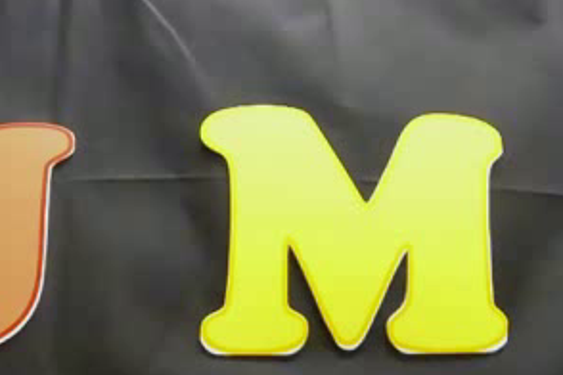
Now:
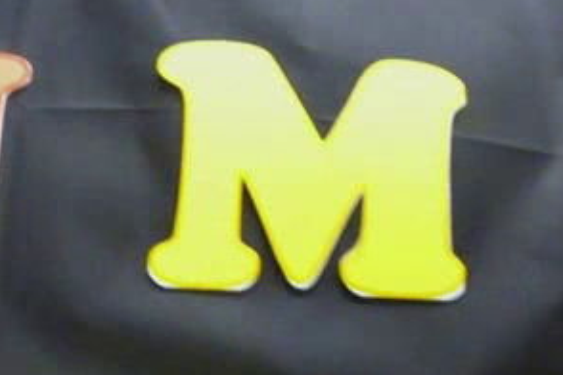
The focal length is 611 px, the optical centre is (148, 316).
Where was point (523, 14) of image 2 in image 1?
[553, 52]
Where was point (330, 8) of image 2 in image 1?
[364, 61]
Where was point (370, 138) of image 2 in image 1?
[411, 197]
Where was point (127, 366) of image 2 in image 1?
out of view
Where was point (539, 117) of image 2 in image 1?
out of view
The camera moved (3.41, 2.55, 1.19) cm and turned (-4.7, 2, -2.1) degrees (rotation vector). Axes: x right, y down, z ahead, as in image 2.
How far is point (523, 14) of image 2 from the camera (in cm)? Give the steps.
Match in image 1: (553, 52)
Lens distortion: too large to triangulate
Depth by eye ≈ 55.5 cm
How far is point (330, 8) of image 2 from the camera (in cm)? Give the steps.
Match in image 1: (364, 61)
Lens distortion: too large to triangulate
Depth by eye ≈ 56.8 cm
